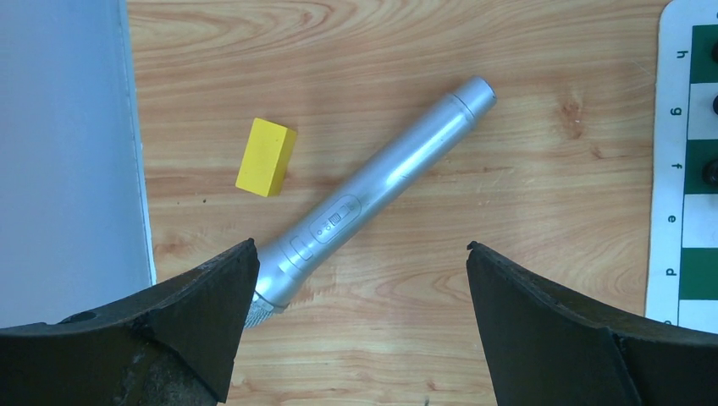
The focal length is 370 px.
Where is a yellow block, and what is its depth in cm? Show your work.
Pixel: (270, 144)
Opposite edges: (256, 193), (276, 125)
Span in the image = √((276 − 256)² + (193 − 125)²) = 71 px
Physical span ≈ 4.9 cm
Distance from the camera = focal length × physical span ÷ span in the image = 370 × 4.9 ÷ 71 = 25.5 cm
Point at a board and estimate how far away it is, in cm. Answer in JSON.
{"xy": [682, 293], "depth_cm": 25.3}
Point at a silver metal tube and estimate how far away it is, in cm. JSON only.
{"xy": [292, 255], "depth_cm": 24.0}
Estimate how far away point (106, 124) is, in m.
0.284
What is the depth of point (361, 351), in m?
0.281
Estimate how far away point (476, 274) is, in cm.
13.9
